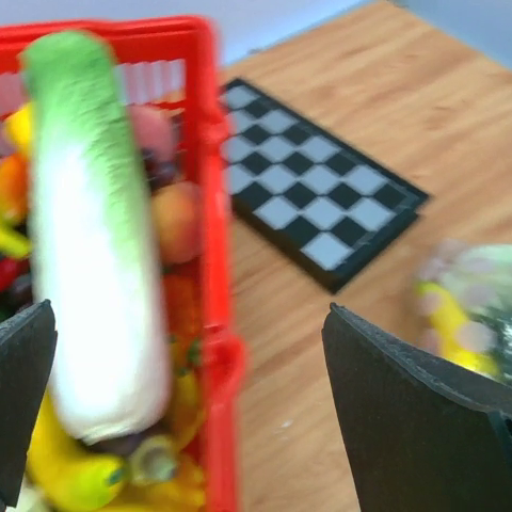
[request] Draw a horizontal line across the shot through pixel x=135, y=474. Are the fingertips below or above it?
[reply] Above
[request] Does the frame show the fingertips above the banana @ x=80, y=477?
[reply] Yes
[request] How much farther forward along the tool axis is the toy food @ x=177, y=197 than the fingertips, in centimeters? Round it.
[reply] 21
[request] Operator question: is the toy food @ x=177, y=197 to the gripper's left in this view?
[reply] Yes
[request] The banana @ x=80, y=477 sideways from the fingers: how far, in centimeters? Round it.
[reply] 6 to the left
